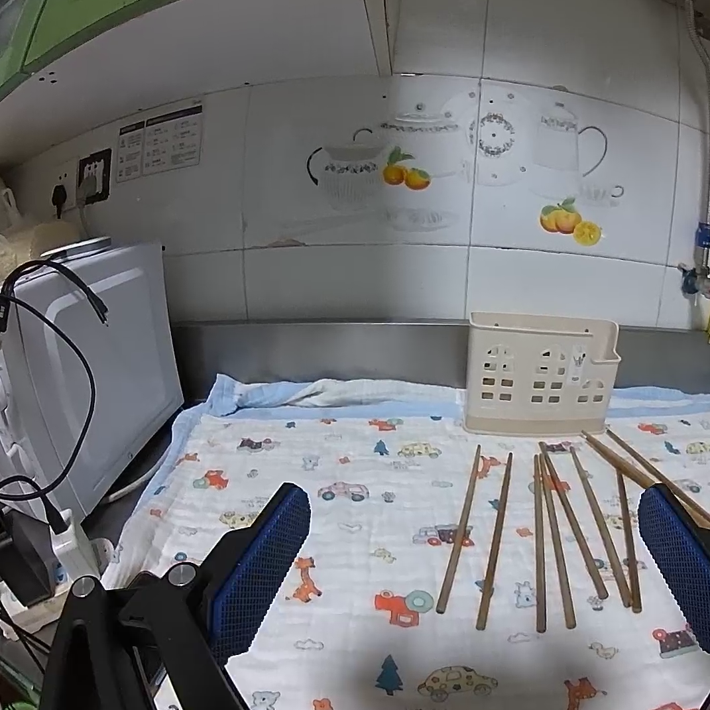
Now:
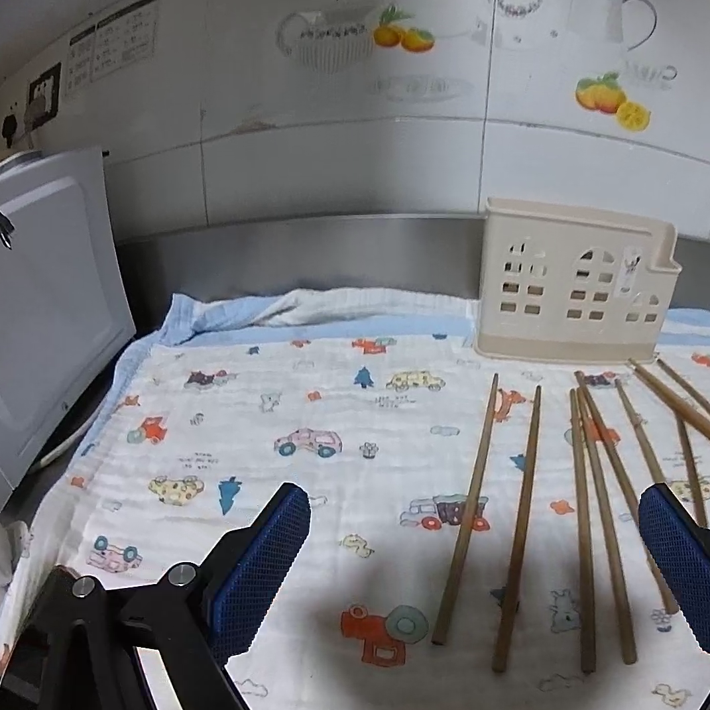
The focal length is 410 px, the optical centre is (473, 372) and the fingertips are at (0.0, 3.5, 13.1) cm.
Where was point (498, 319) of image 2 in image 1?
[480, 405]
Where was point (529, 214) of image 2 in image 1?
[500, 327]
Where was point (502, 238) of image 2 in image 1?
[481, 345]
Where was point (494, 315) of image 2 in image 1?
[477, 402]
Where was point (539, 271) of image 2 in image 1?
[509, 368]
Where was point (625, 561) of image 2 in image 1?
[568, 566]
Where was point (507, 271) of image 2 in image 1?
[486, 369]
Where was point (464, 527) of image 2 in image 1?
[456, 544]
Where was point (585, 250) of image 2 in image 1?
[543, 351]
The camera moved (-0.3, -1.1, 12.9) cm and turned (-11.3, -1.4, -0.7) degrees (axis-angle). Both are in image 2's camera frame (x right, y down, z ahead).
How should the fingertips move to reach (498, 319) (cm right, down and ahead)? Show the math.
Same point in image 1: (480, 405)
Lens distortion: small
Corrected for the turn = (480, 405) rotated by (11.3, 1.4, 0.7) degrees = (490, 324)
Shift in x = 490 - 498 = -8 px, too small to triangulate
Depth: about 37.7 cm
Right of the camera = (x - centre x) * depth / focal length = (498 - 473) * 37.7 / 410 = 2.3 cm
Down from the camera = (y - centre y) * depth / focal length = (319 - 372) * 37.7 / 410 = -4.9 cm
From the fingertips = (right, down, depth) - fingertips = (2.3, -4.9, 37.7) - (0.0, 3.5, 13.1) = (2.3, -8.4, 24.6) cm
Between the fingers? no
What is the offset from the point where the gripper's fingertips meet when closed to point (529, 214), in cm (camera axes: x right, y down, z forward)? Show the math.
Same point in image 1: (500, 327)
Lens distortion: too large to triangulate
Depth: about 31.6 cm
Right of the camera: about 4.6 cm
Down from the camera: about -12.9 cm
From the fingertips = (right, down, depth) - fingertips = (4.6, -12.9, 31.6) - (0.0, 3.5, 13.1) = (4.6, -16.4, 18.5) cm
Between the fingers? no
